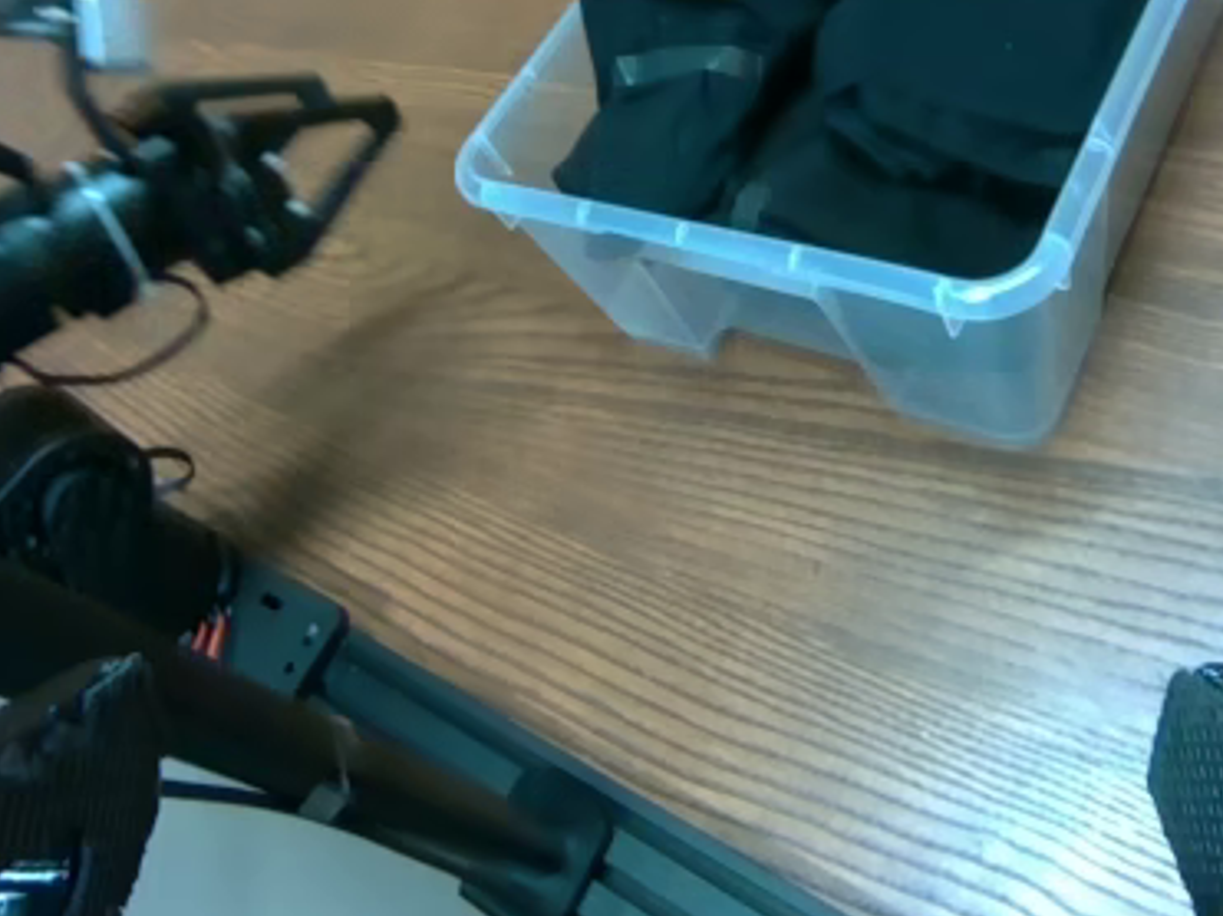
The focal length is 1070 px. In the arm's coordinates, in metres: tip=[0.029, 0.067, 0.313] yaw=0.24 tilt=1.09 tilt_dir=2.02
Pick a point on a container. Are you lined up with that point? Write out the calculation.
Container: pixel (970, 347)
Where the gripper would land if lowered straight down: below the picture
Offset right in the picture ≈ 0.024 m
Offset up in the picture ≈ 0.191 m
Picture right, in the arm's axes = (cos(yaw), sin(yaw)) = (cos(0.24), sin(0.24)) = (0.971, 0.238)
Picture up, in the arm's axes = (-sin(yaw), cos(yaw)) = (-0.238, 0.971)
Move = offset right · picture right + offset up · picture up = 0.024 · (0.971, 0.238) + 0.191 · (-0.238, 0.971) = (-0.022, 0.191) m
Goal = tip + move = (0.029, 0.067) + (-0.022, 0.191) = (0.007, 0.258) m
Distance to move = √((-0.022)² + 0.191²) = 0.192 m
Lined up (within 0.02 m)? 0.192 ≥ 0.02, so no
